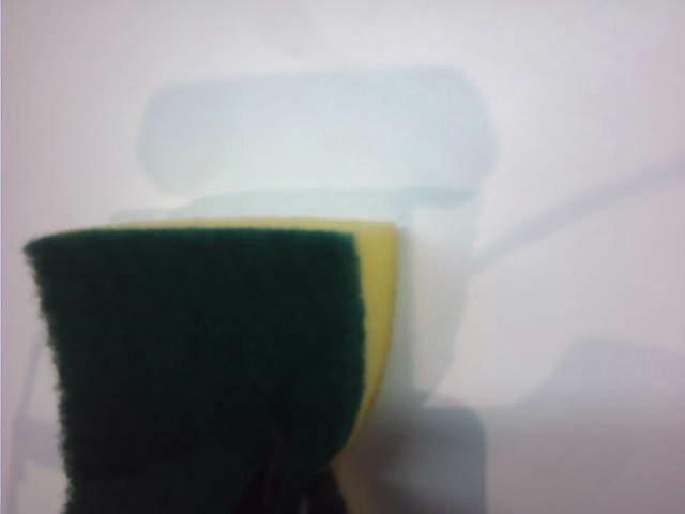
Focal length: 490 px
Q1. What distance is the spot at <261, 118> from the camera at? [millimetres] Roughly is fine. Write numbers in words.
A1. one hundred twenty millimetres

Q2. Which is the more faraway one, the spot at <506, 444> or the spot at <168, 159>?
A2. the spot at <168, 159>

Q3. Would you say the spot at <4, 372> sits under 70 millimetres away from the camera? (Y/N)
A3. N

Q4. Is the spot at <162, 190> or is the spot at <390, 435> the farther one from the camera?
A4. the spot at <162, 190>

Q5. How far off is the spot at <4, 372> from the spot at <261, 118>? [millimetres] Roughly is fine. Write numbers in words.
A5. one hundred twenty-one millimetres

